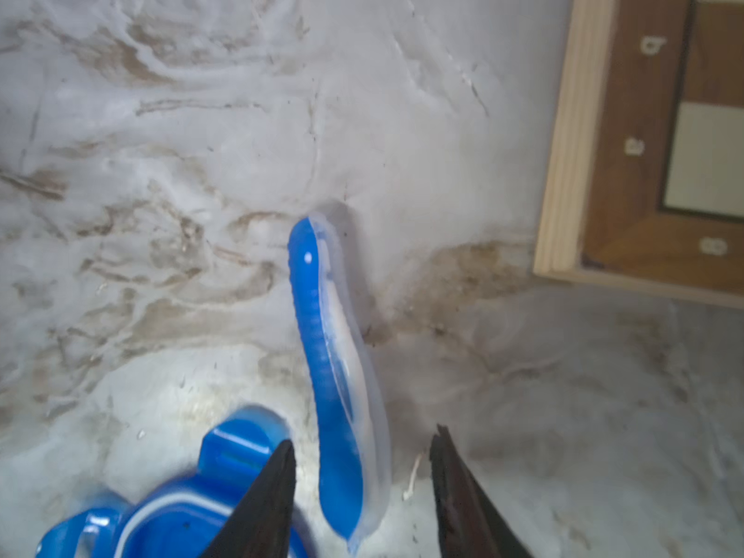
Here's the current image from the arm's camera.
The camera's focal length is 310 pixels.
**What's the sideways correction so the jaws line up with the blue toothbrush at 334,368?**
Left by 1.0 cm

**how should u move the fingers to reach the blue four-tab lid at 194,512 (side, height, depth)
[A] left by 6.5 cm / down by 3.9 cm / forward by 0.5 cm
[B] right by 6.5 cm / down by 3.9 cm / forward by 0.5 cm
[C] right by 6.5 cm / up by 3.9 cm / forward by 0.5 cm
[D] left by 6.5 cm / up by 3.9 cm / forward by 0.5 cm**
A

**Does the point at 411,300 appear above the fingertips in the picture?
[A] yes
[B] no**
A

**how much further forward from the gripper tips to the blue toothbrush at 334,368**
1.7 cm

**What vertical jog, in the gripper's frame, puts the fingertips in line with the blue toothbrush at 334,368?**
Up by 1.7 cm

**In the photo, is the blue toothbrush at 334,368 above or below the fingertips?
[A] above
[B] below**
A

